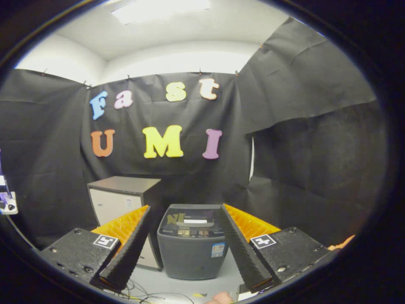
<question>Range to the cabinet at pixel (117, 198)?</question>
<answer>roughly 0.519 meters</answer>
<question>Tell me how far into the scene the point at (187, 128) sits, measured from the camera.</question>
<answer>roughly 1.107 meters</answer>
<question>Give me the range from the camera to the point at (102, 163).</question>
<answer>roughly 1.101 meters</answer>
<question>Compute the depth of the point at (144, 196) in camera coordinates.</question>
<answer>roughly 0.547 meters</answer>
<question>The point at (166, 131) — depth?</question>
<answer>roughly 1.113 meters</answer>
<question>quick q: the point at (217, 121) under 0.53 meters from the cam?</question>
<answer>no</answer>
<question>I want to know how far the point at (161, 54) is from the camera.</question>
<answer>roughly 1.078 meters</answer>
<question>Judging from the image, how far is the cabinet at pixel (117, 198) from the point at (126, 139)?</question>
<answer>roughly 0.751 meters</answer>
